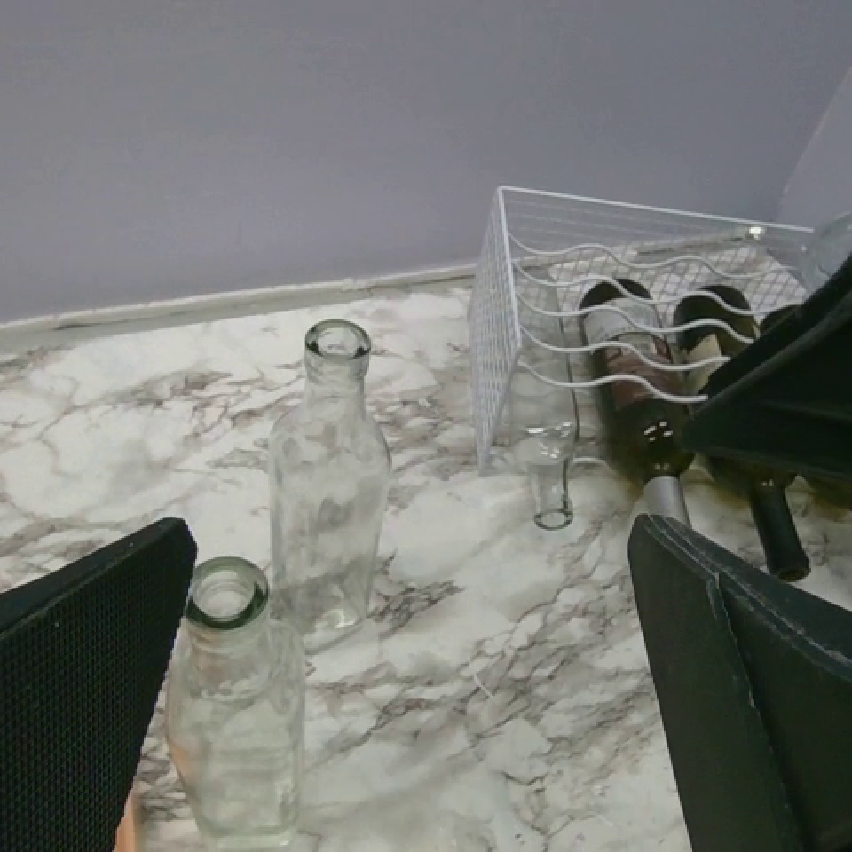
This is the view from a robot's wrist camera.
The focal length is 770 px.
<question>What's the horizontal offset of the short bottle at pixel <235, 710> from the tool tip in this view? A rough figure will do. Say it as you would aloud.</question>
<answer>Left by seven centimetres</answer>
